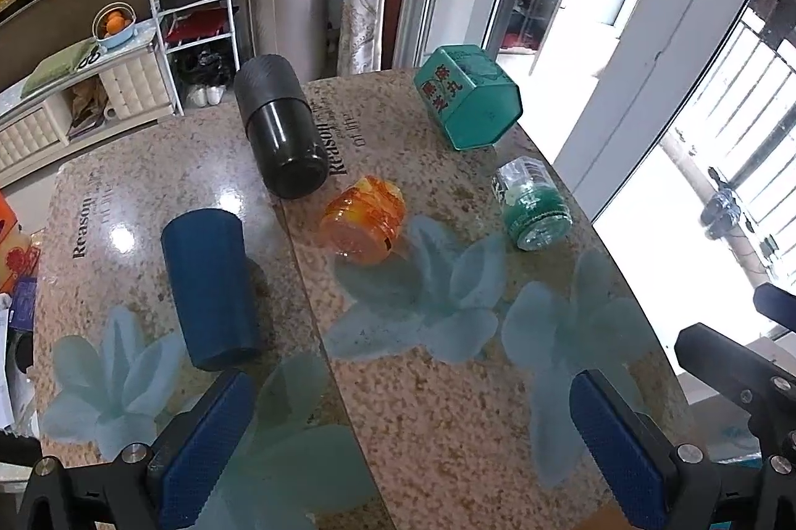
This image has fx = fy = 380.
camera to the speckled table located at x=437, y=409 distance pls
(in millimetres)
292 millimetres
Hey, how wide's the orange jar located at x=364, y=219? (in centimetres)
6.4 centimetres
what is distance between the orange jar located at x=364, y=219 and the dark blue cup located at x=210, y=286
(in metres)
0.129 metres
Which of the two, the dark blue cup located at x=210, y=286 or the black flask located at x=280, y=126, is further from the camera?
the black flask
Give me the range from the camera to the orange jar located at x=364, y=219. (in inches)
11.5 inches
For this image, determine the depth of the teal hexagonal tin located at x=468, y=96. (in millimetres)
363 millimetres
